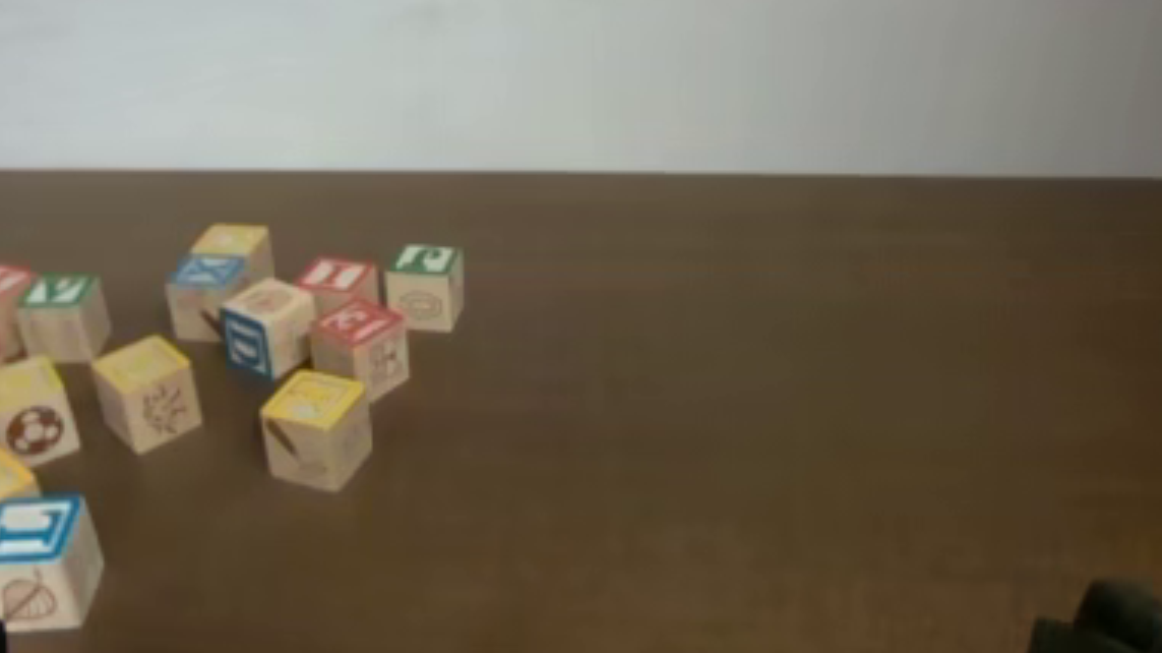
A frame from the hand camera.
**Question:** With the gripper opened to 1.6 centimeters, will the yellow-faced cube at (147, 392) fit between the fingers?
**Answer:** No

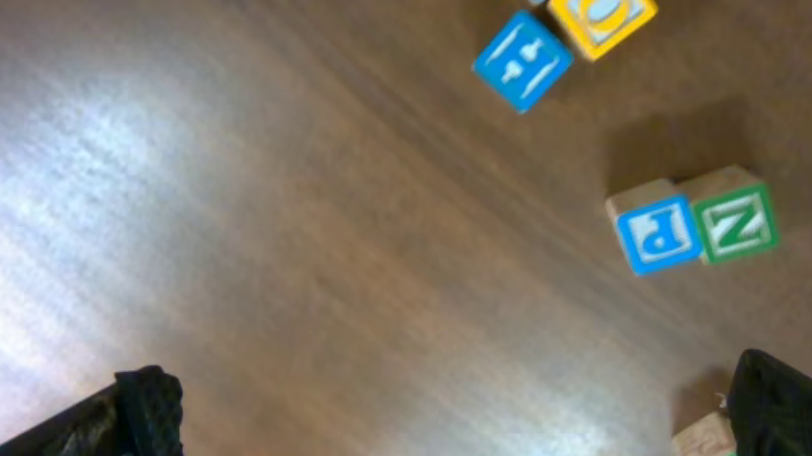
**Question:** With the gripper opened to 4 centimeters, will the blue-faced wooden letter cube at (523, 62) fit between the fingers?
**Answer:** Yes

